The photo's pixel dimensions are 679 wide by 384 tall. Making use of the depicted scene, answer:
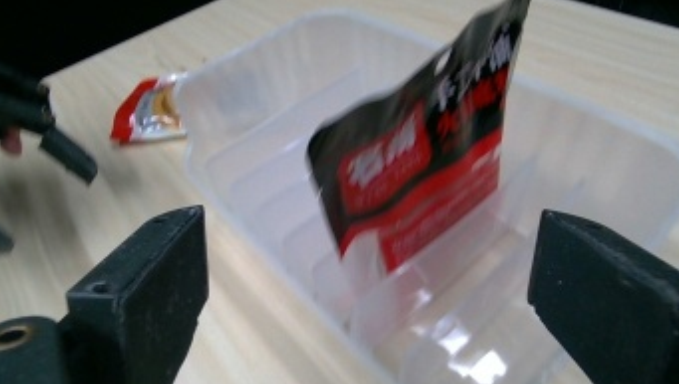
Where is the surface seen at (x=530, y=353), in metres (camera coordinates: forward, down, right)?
(0.216, 0.080, 0.095)

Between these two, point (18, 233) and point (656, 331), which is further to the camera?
point (18, 233)

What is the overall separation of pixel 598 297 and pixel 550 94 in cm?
15.6

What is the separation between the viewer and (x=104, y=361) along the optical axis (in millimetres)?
62

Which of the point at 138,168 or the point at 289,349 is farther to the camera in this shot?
the point at 138,168

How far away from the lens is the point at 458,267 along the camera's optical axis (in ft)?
0.80

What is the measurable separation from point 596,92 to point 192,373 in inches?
14.01

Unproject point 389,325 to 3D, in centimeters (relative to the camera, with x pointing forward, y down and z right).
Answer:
(21.8, 6.7, 2.5)

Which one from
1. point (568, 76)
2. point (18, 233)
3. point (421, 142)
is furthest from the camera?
point (568, 76)

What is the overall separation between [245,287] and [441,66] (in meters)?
0.17

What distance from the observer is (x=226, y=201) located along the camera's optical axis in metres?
0.27

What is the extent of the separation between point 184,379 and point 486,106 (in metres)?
0.20

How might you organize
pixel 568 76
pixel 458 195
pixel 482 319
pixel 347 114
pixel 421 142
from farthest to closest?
pixel 568 76
pixel 482 319
pixel 458 195
pixel 421 142
pixel 347 114

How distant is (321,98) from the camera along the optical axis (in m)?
0.28

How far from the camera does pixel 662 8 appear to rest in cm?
151.7

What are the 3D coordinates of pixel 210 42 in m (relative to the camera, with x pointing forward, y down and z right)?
(0.474, -0.164, -0.143)

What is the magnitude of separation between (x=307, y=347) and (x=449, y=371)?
73 millimetres

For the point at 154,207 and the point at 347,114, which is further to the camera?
the point at 154,207

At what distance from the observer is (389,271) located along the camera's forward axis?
0.19 metres

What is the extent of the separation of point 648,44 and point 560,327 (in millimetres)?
405

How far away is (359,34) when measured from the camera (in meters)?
0.28

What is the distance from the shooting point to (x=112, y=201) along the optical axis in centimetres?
32.2

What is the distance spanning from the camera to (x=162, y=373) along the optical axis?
7.4 cm
